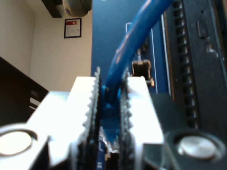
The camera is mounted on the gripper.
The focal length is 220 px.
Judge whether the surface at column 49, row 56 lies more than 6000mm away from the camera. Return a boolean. false
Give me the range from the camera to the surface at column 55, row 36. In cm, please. ~480.7cm
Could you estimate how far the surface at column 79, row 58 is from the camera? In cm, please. ~454.2cm
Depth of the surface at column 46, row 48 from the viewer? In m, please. ~4.586m
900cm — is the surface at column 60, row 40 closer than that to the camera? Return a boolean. true
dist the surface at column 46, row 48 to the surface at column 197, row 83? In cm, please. ~477.0cm
